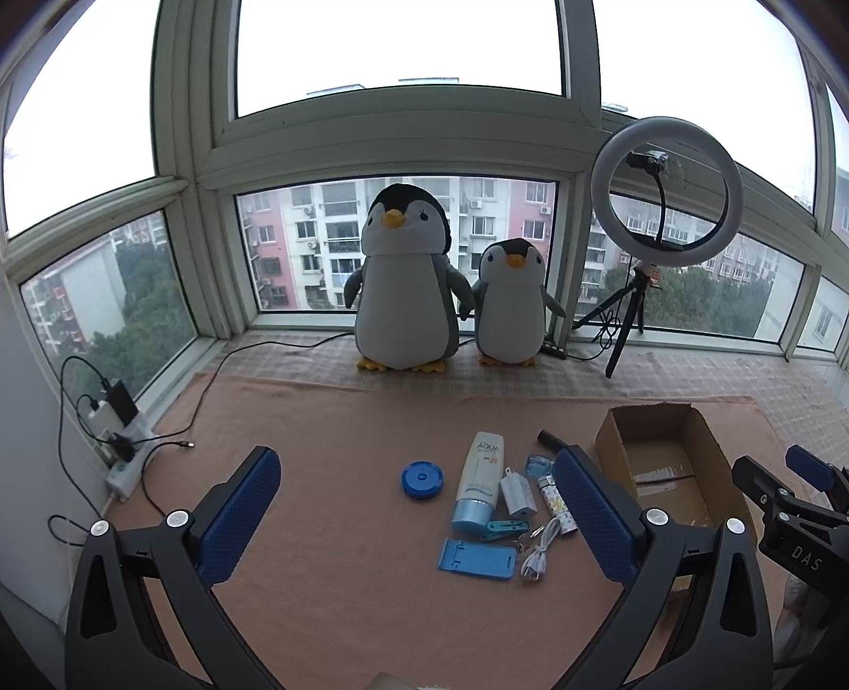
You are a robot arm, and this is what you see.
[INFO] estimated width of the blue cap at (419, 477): 48 mm
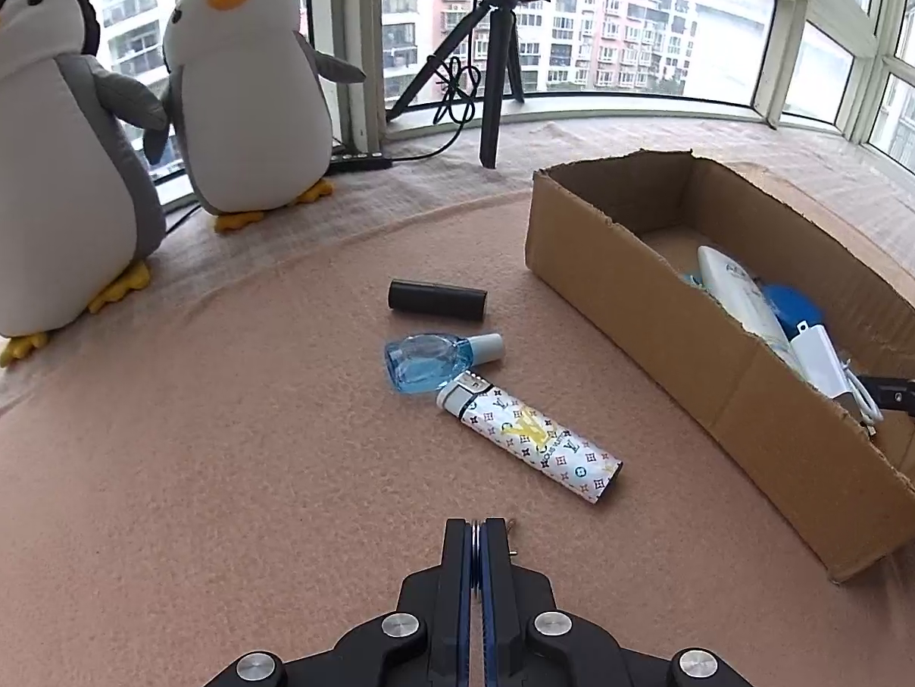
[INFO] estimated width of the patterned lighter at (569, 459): 21 mm
